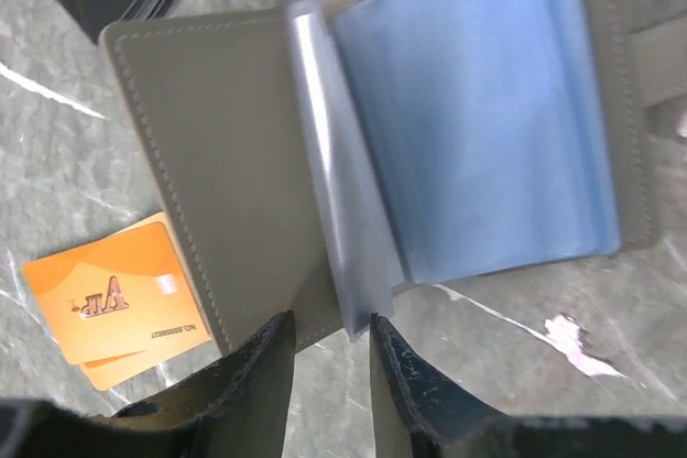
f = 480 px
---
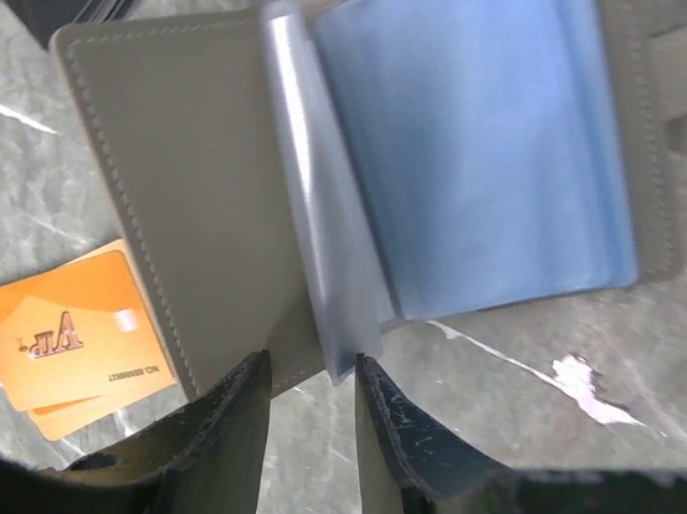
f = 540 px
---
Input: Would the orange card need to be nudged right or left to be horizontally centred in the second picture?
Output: Right.
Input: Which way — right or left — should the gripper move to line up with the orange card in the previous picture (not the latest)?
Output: Left.
